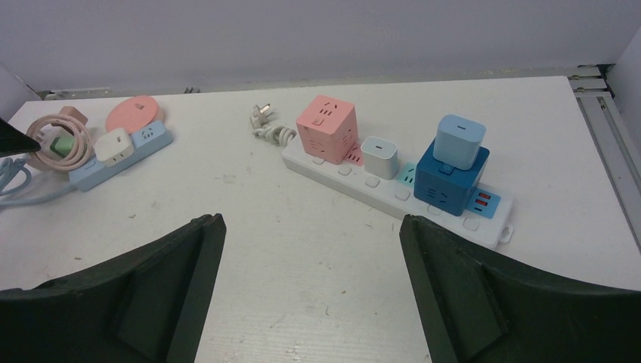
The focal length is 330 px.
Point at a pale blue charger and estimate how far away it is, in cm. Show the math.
Position in the image: (460, 140)
Edge pixels: (449, 164), (465, 119)
Size in pixels = √((465 - 449)² + (164 - 119)²) = 48 px
Real size ≈ 4.8 cm
Depth = focal length · real size / size in pixels = 330 · 4.8 / 48 = 33.0 cm
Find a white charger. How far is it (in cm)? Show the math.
Position in the image: (379, 156)
Edge pixels: (362, 152), (398, 164)
Size in pixels = √((398 - 362)² + (164 - 152)²) = 38 px
Real size ≈ 4.7 cm
Depth = focal length · real size / size in pixels = 330 · 4.7 / 38 = 40.8 cm
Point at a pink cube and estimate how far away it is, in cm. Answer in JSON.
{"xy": [326, 127], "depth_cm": 41.3}
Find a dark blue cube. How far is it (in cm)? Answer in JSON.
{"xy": [450, 181], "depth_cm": 34.0}
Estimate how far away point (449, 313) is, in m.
0.099
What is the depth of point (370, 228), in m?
0.419
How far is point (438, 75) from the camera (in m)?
0.590
